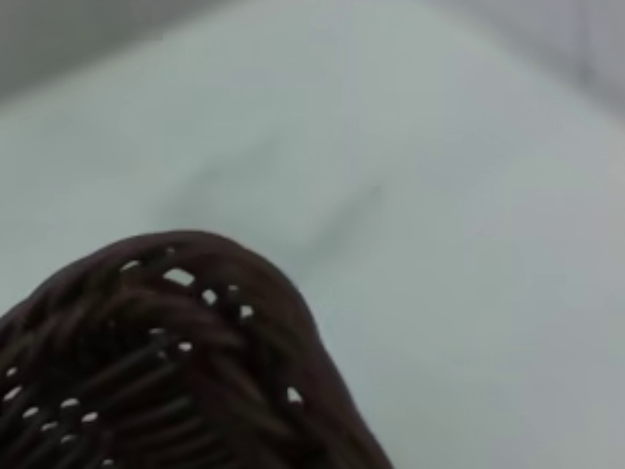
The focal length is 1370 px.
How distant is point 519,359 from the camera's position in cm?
56.5

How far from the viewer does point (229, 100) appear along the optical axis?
750 millimetres

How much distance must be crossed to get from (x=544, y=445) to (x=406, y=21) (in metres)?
0.321

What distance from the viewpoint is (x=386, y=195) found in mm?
663

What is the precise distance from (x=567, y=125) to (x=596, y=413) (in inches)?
7.43

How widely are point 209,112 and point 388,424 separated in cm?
25.7

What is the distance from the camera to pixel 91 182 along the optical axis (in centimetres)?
71.6

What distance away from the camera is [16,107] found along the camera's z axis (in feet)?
2.577

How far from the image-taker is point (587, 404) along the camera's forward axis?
53.9 cm

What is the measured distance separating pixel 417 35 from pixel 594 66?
11.8 centimetres

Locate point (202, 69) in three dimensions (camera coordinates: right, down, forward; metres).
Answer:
(-0.062, -0.093, 0.780)

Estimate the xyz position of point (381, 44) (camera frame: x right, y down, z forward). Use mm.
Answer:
(37, -103, 764)

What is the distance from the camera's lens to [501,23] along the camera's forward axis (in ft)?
2.430

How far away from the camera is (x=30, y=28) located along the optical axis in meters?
0.935

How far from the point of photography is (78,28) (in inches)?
37.60

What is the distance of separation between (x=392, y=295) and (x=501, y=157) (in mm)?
104

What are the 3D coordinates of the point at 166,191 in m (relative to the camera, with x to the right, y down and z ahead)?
(-0.074, -0.022, 0.697)

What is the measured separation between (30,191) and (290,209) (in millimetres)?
148
